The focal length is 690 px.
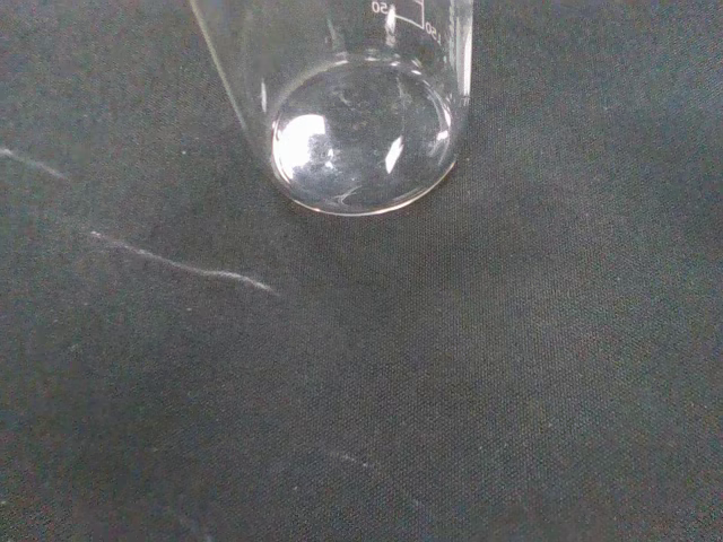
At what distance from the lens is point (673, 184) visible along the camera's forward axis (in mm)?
188

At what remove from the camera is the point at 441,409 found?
16.6 centimetres

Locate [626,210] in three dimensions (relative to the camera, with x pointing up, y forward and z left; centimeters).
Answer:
(1.6, 18.6, -7.0)

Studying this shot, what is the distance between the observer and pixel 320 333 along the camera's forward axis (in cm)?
17.9

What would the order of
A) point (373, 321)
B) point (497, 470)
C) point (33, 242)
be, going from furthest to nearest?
1. point (33, 242)
2. point (373, 321)
3. point (497, 470)

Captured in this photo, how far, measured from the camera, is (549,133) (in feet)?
0.657

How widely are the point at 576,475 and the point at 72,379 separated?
0.127 metres

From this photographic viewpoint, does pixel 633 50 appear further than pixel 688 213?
Yes

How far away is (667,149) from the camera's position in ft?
0.634

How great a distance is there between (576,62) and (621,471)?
0.123 metres

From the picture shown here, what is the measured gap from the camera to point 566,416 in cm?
16.2

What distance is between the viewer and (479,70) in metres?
0.215

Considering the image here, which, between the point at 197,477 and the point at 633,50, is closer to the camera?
the point at 197,477

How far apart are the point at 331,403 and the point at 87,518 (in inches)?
2.46

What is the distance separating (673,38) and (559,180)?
0.063 meters

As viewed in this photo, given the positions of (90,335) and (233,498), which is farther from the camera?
(90,335)

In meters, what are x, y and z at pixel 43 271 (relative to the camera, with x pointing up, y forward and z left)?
(0.000, 0.198, 0.091)

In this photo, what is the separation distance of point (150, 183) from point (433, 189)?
0.278 feet

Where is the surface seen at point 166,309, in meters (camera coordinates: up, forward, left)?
(-0.010, 0.187, 0.054)

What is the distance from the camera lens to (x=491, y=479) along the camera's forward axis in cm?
15.7

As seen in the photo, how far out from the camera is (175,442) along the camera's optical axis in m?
0.170

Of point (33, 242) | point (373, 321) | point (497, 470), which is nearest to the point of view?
point (497, 470)
